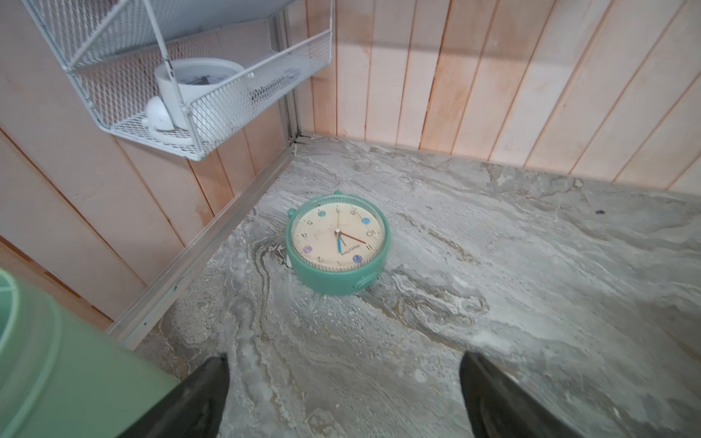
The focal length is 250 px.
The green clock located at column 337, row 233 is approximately 0.115 meters in width.
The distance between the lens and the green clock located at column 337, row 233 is 0.280 meters.
